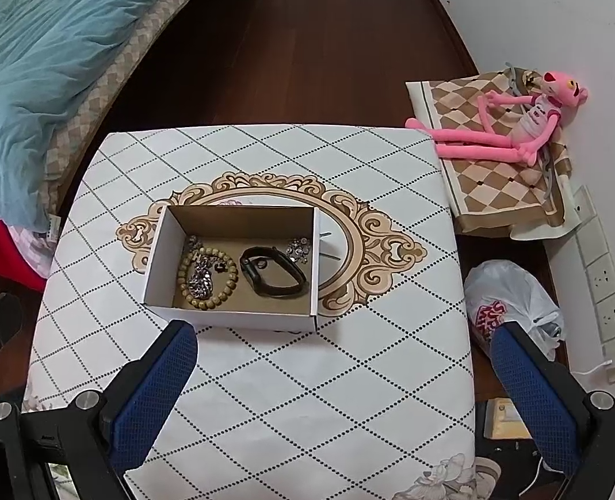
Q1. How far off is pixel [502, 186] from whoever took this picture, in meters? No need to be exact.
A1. 0.72 m.

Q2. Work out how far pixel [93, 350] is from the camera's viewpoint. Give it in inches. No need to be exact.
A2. 15 in from the camera.

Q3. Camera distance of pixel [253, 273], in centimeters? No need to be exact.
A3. Maybe 38 cm.

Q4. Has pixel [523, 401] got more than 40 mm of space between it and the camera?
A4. yes

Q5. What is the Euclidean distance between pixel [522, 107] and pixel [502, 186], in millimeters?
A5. I get 275 mm.

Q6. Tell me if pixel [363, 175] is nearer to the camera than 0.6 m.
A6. yes

